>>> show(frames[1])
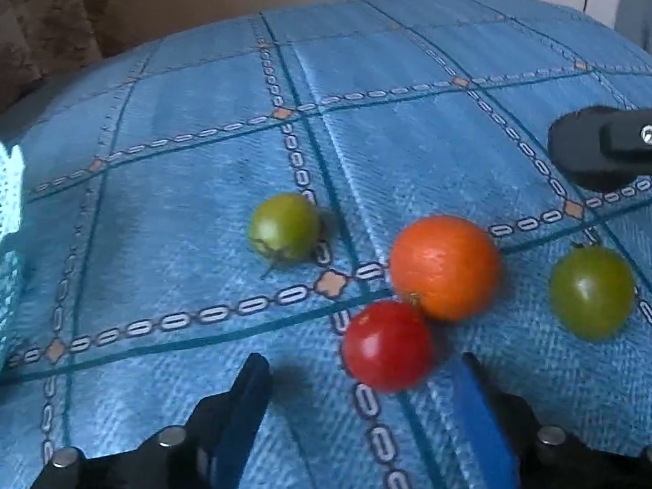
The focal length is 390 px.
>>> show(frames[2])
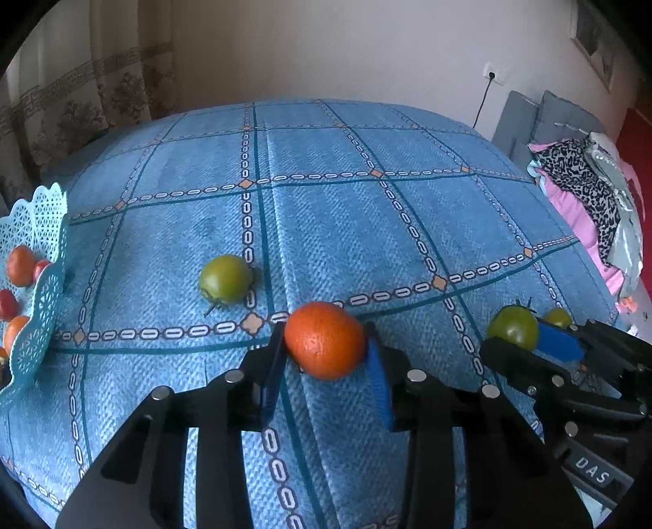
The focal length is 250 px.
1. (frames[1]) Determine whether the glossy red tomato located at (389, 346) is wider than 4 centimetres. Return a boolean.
false
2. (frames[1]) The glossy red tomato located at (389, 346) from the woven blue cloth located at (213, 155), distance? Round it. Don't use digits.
fifteen centimetres
